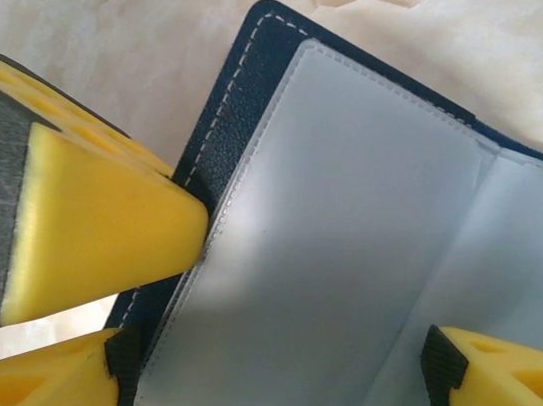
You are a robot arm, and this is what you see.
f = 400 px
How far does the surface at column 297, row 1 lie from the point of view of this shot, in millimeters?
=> 147 mm
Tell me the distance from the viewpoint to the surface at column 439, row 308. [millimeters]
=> 98 mm
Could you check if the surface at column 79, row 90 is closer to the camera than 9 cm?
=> no
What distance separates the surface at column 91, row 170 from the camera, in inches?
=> 2.7 in
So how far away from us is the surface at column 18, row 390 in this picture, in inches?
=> 2.9 in
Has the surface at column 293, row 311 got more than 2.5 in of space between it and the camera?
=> yes
